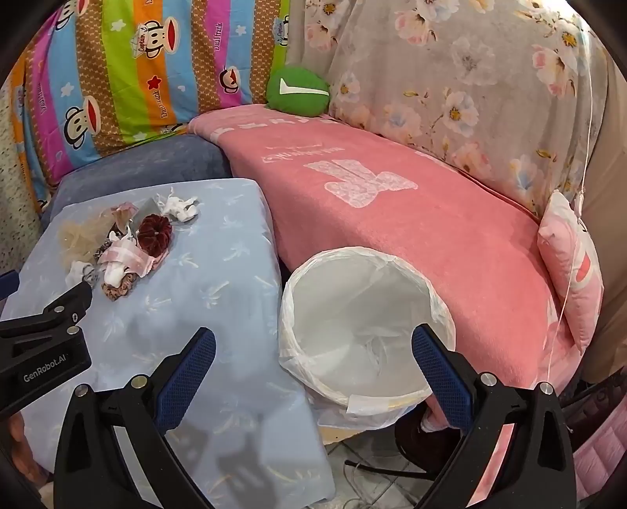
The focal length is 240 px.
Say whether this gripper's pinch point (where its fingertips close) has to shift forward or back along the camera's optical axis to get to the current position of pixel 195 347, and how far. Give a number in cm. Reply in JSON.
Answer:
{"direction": "back", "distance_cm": 4.6}

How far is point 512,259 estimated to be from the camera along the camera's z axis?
42.0 centimetres

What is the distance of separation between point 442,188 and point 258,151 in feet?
1.79

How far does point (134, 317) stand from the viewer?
0.27 meters

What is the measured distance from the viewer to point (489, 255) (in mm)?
419

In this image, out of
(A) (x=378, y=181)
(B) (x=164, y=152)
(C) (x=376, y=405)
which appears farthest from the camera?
(B) (x=164, y=152)

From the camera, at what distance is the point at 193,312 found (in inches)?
11.61

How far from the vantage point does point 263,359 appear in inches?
10.49

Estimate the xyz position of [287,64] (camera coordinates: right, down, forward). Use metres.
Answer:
(-0.154, -1.123, 1.018)

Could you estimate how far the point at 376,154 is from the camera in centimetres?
74.5

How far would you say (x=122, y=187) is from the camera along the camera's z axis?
22.40 inches

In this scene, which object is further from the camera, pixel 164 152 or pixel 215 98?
pixel 215 98

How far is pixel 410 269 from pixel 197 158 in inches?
30.87

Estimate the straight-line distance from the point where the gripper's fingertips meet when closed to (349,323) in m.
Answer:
0.39

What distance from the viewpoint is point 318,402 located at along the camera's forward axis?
25.3 cm

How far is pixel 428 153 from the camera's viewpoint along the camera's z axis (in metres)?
0.87

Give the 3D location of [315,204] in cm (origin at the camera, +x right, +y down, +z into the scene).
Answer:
(0.0, -12.0, 48.4)

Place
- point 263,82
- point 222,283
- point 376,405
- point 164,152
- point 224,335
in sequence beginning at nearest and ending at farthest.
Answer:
point 376,405 → point 224,335 → point 222,283 → point 164,152 → point 263,82

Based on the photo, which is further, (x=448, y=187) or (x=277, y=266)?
(x=448, y=187)

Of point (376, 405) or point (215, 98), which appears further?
point (215, 98)

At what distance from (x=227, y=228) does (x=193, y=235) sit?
6.6 centimetres

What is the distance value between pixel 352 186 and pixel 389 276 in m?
0.24

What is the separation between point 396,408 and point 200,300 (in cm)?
28.8

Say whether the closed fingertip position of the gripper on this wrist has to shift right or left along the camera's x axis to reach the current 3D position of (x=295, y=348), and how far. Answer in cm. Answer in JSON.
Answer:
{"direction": "left", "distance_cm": 2.4}

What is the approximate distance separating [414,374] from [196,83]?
4.229ft

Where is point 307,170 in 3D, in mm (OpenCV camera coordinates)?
(-20, -225, 555)

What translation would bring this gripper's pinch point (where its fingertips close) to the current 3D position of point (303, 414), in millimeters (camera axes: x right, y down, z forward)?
(-14, 127, 97)
